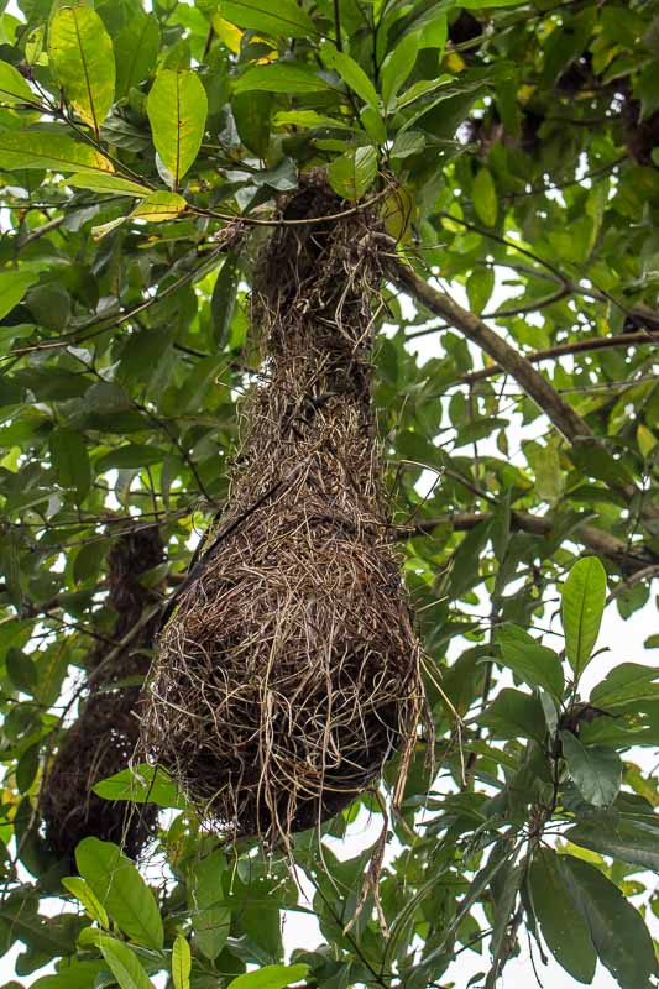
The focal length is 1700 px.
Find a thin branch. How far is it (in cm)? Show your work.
Location: (545, 527)
Edges: (402, 529), (657, 559)
Apparent size = √((657 − 402)² + (559 − 529)²) = 257 px
Physical size ≈ 20.3 cm
Depth = focal length × physical size / apparent size = 1700 × 20.3 / 257 = 134.3 cm
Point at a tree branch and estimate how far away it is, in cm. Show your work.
Location: (505, 360)
Edges: (376, 236), (658, 511)
Apparent size = √((658 − 376)² + (511 − 236)²) = 394 px
Physical size ≈ 30.1 cm
Depth = focal length × physical size / apparent size = 1700 × 30.1 / 394 = 129.9 cm
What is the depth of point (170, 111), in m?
0.93
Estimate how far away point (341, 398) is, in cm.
103.3
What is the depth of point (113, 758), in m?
1.28
